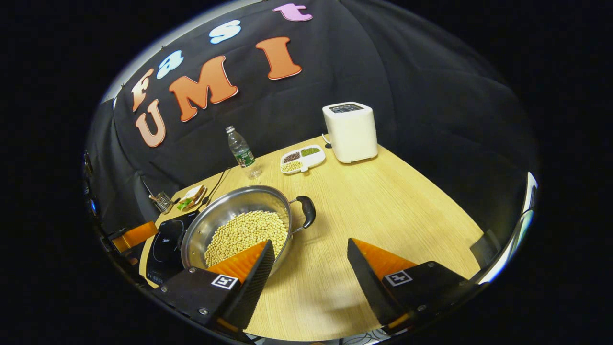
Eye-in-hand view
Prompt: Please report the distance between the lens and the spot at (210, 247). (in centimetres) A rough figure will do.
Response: 27

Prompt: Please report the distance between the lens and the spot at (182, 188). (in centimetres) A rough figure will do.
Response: 80

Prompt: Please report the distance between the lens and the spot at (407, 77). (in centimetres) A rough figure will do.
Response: 47

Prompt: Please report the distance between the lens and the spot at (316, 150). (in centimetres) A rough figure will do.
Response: 52

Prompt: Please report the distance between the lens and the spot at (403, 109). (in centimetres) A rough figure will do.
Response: 61

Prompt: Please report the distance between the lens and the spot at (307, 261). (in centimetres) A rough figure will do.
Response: 22

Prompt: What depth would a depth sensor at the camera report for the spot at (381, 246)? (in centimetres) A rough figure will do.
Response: 20

